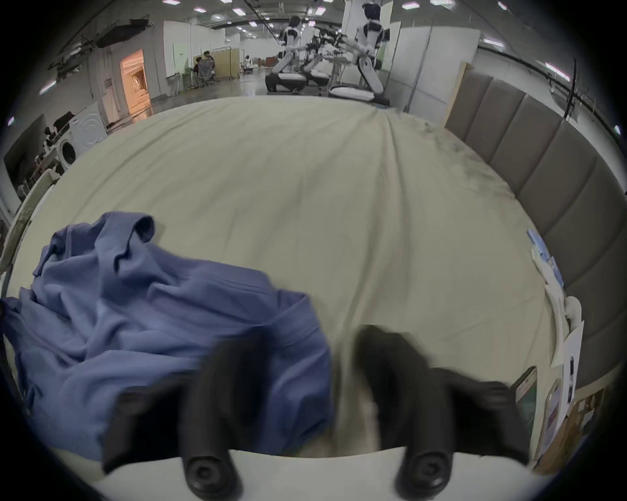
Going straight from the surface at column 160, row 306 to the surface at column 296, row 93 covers 344 cm.
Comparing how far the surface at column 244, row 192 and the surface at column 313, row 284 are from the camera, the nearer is the surface at column 313, row 284.
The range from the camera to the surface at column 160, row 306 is 9 cm.
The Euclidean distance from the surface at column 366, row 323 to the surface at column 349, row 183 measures 15 cm.
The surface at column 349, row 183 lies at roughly 20 cm from the camera.
